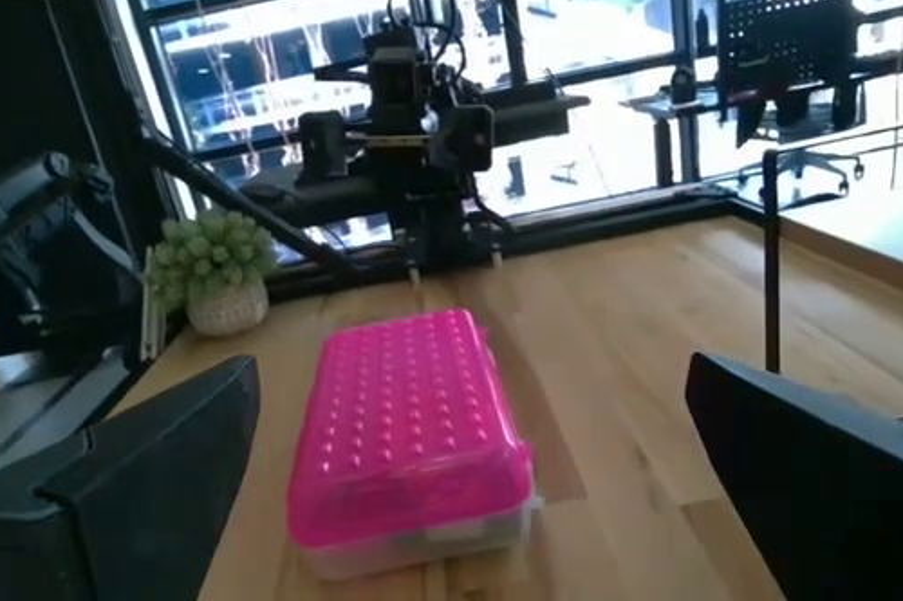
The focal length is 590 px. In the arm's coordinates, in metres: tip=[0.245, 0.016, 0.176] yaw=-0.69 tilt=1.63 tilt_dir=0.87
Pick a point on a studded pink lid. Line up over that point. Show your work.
Studded pink lid: pixel (412, 457)
Spot straight below the gripper: below the image
Offset right in the image ≈ -0.038 m
Offset up in the image ≈ 0.158 m
Image right, in the arm's axes = (cos(yaw), sin(yaw)) = (cos(-0.69), sin(-0.69)) = (0.771, -0.637)
Image up, in the arm's axes = (-sin(yaw), cos(yaw)) = (0.637, 0.771)
Move = offset right × image right + offset up × image up = -0.038 × (0.771, -0.637) + 0.158 × (0.637, 0.771) = (0.071, 0.146) m
Goal = tip + move = (0.245, 0.016) + (0.071, 0.146) = (0.316, 0.162) m
Distance to move = √(0.071² + 0.146²) = 0.162 m
Lined up before the move (within 0.02 m)? 0.162 ≥ 0.02, so no
